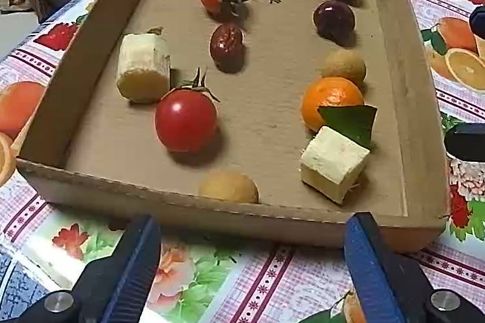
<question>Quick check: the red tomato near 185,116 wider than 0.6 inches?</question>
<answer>yes</answer>
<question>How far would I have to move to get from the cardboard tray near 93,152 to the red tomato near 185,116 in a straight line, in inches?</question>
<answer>That's roughly 2.4 inches.</answer>
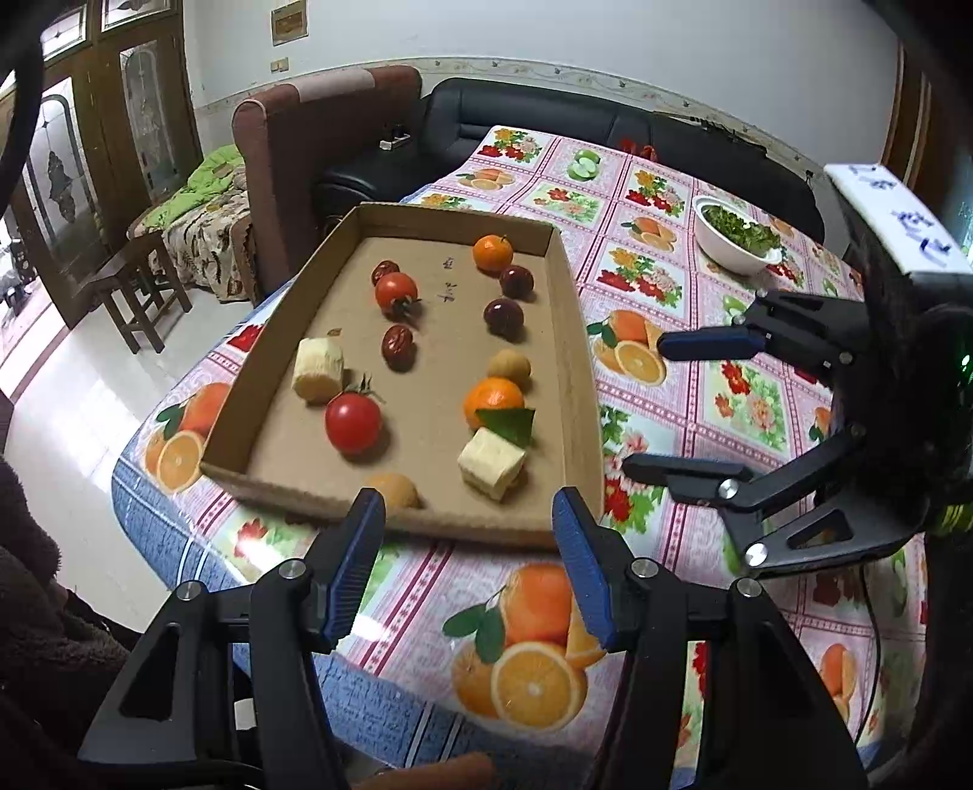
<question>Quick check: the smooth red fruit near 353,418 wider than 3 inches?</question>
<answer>no</answer>
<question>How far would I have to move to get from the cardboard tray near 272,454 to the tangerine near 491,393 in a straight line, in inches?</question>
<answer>That's roughly 5.3 inches.</answer>
